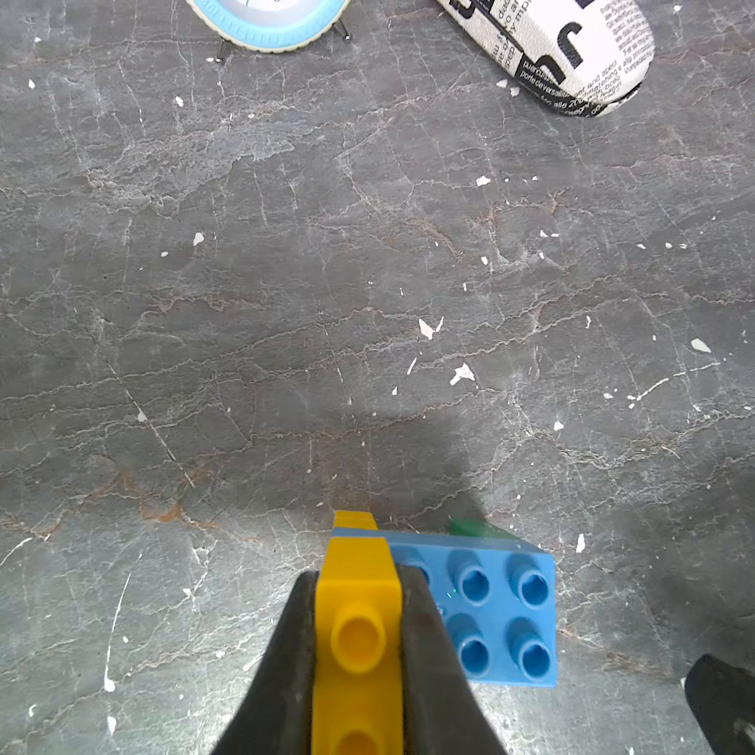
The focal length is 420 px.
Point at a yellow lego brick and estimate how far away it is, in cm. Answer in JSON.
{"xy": [357, 599], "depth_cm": 7.3}
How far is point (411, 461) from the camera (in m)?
0.177
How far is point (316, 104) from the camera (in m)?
0.208
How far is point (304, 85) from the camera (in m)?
0.209
